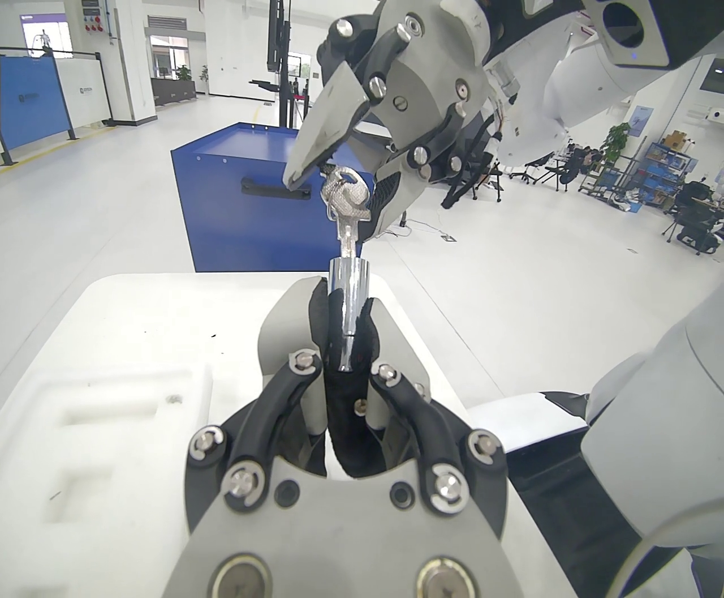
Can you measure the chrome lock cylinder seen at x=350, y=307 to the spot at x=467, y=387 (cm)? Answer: 131.8
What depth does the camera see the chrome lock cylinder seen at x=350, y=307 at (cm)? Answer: 11.2
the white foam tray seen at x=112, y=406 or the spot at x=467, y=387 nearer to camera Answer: white foam tray seen at x=112, y=406
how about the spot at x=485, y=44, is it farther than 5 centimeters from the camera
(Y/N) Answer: Y.
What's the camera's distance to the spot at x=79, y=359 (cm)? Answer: 35.8
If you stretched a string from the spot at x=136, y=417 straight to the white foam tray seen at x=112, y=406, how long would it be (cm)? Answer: 3.4
